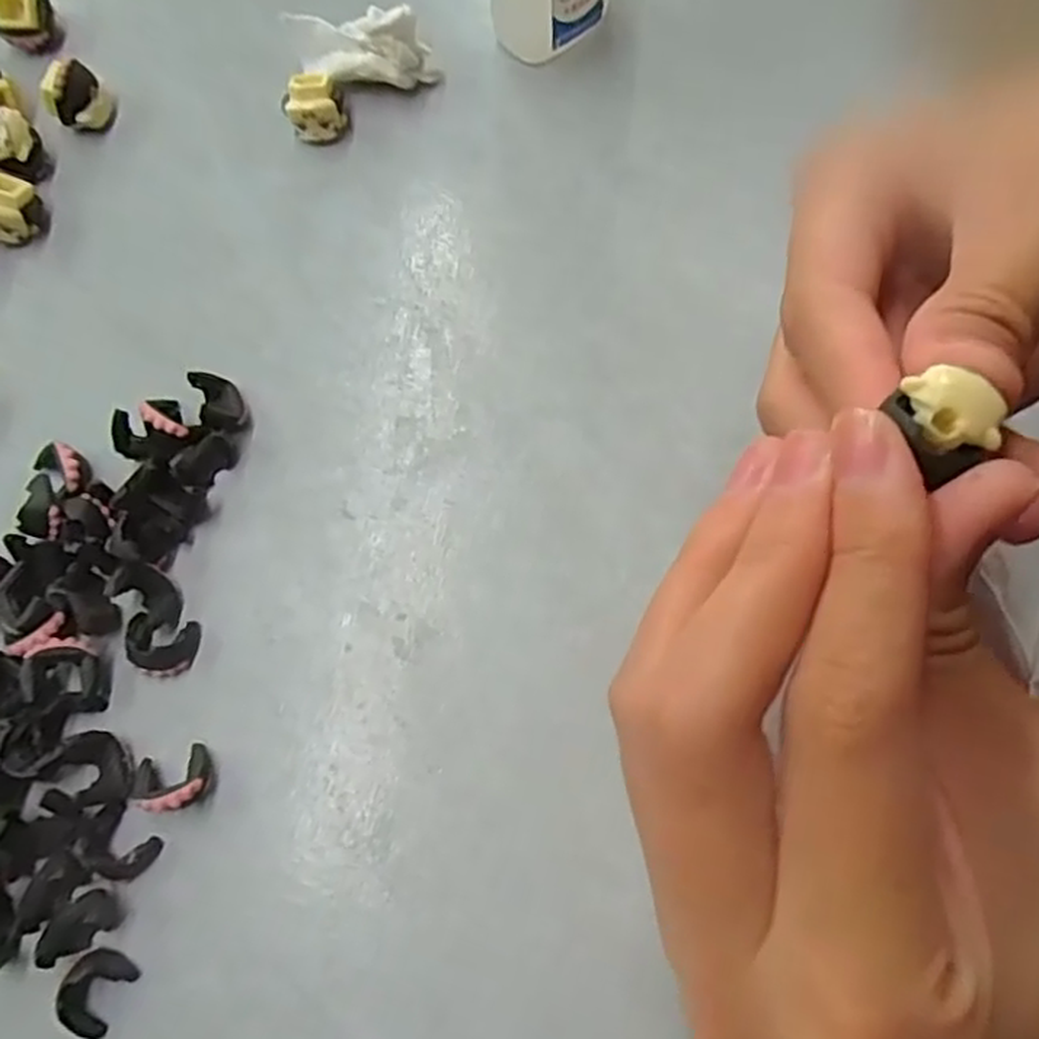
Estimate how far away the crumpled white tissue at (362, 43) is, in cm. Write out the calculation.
Opposite edges: (282, 14), (442, 78)
Physical size ≈ 4.8 cm
Size in the image = √((442 − 282)² + (78 − 14)²) = 172 px
Focal length ≈ 840 px
Distance from the camera = focal length × physical size / size in the image = 840 × 4.8 / 172 = 23.4 cm
